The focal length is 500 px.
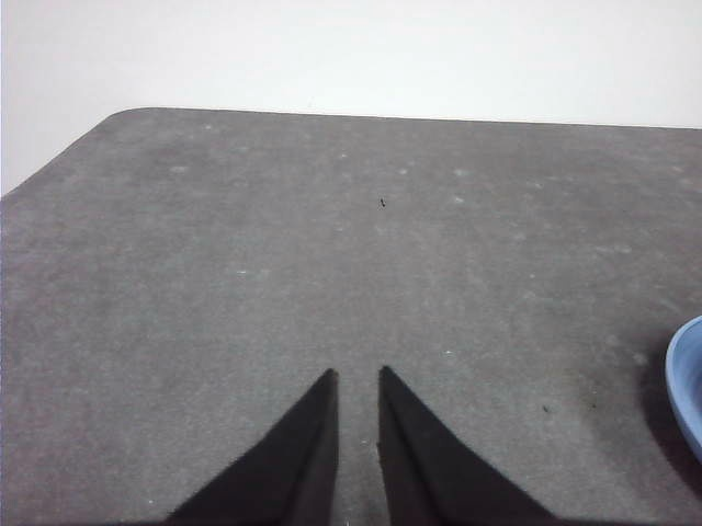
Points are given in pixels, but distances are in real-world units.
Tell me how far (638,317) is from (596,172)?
10.93 inches

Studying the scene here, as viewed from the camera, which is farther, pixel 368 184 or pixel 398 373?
pixel 368 184

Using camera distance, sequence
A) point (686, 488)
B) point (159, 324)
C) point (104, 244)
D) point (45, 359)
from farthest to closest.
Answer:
point (104, 244), point (159, 324), point (45, 359), point (686, 488)

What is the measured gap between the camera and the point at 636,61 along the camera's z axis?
2.239ft

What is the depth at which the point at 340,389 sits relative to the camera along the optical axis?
10.98 inches

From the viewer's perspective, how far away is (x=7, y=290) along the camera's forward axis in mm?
340

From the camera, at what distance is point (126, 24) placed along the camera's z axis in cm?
63.5

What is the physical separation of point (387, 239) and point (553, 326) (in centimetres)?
15.1

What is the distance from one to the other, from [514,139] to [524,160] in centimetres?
7.3

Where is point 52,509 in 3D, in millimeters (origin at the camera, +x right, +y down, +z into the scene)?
(-132, 106, 214)

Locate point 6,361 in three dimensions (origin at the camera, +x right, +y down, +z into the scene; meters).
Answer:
(-0.202, 0.056, 0.286)

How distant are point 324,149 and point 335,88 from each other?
13.9 cm

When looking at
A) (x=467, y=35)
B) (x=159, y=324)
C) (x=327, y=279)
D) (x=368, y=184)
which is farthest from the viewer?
(x=467, y=35)

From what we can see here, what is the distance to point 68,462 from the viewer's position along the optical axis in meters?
0.234

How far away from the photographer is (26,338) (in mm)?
302

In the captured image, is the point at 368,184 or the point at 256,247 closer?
the point at 256,247

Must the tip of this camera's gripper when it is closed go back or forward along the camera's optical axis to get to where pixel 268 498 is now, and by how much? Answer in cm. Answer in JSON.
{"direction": "back", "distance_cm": 5.2}

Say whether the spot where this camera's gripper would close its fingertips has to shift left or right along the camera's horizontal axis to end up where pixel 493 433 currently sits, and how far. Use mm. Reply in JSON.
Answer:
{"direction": "right", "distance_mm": 68}

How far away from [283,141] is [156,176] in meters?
0.166

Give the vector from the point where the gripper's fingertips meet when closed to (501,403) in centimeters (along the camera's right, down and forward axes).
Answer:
(7.8, 4.8, 15.2)

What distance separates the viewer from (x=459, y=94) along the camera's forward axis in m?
0.696

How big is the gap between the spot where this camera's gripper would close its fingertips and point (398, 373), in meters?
0.173

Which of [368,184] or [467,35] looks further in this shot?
[467,35]

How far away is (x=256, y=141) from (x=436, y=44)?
10.73 inches

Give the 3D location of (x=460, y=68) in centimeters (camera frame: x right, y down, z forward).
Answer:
(13.7, -26.5, 67.8)

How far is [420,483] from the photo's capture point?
0.075 m

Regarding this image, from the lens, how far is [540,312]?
13.64 inches
